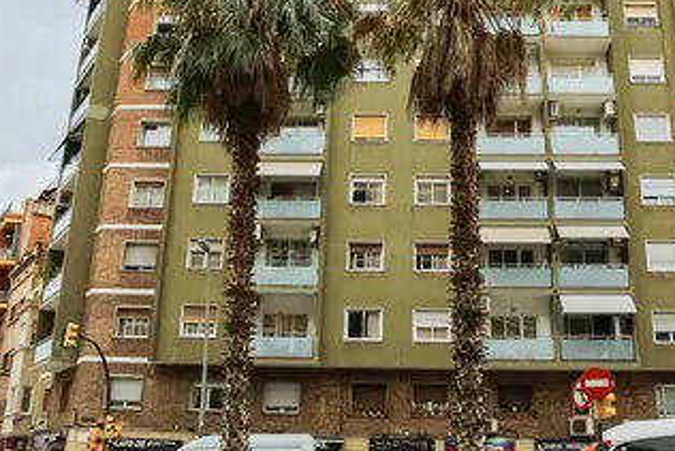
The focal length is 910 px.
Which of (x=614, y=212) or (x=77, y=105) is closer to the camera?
(x=614, y=212)

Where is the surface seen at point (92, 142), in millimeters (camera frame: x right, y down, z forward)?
(-11112, -3828, 41748)

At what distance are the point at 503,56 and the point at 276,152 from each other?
22448 mm

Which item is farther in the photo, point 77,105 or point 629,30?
point 77,105

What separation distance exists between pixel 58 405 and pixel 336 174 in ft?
52.4

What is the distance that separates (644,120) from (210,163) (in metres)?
18.7

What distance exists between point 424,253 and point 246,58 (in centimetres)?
2159

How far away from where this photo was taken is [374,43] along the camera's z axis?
1845cm

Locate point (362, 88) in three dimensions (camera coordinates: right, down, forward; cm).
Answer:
(108, -601, 3945)

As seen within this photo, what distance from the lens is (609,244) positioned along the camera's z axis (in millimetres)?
36788

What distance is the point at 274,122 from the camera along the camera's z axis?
57.8ft

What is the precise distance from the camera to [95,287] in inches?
1527

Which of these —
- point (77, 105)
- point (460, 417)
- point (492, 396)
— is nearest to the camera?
point (460, 417)

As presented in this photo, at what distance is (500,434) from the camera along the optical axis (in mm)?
35477

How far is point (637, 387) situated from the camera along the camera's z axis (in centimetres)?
3531

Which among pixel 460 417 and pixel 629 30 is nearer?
pixel 460 417

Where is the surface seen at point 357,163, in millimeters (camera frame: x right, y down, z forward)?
(868, -2645, 38419)

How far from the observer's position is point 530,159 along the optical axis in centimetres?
3736

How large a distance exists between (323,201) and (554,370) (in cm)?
1147

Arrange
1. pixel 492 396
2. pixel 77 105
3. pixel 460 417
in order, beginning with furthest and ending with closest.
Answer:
pixel 77 105
pixel 492 396
pixel 460 417

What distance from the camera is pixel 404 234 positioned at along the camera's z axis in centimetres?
3731

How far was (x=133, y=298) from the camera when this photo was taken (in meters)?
38.4

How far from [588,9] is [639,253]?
1229cm
